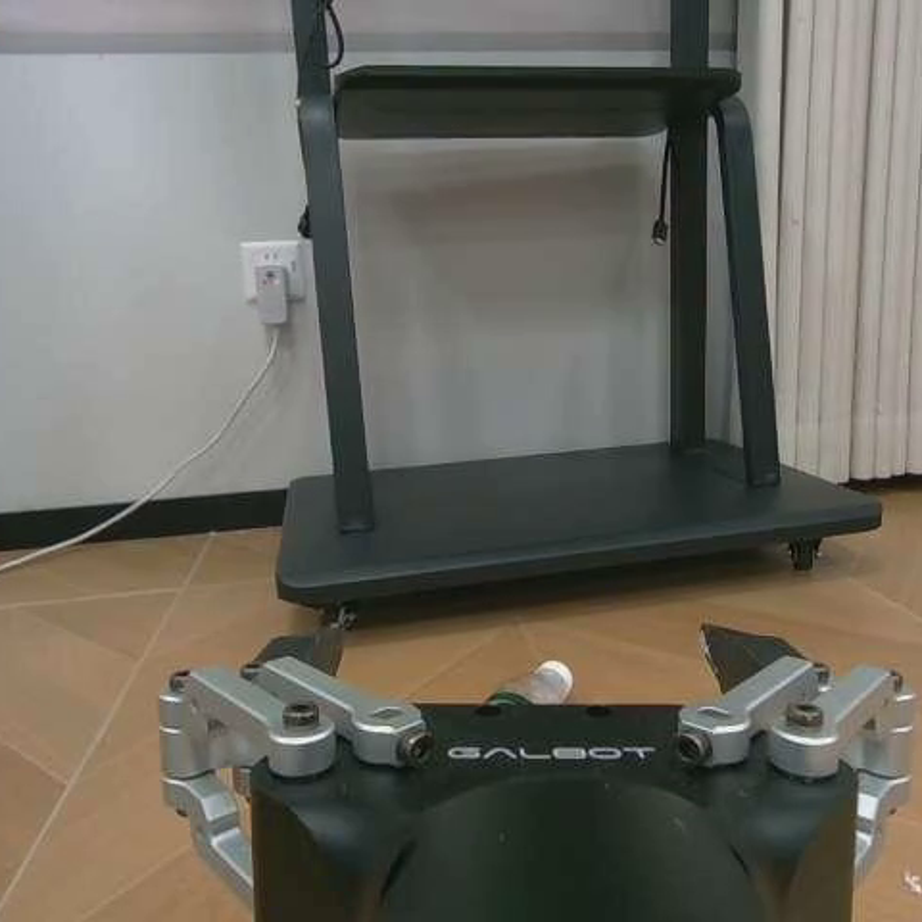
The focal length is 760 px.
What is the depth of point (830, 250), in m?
1.097
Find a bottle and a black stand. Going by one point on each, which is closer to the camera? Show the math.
Bottle: pixel (546, 686), depth ≈ 61.7 cm
Black stand: pixel (413, 529), depth ≈ 87.3 cm
Depths: 61.7 < 87.3
Answer: bottle
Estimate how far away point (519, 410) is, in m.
1.226
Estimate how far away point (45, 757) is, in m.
0.612
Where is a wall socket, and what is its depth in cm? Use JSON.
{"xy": [260, 254], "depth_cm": 110.4}
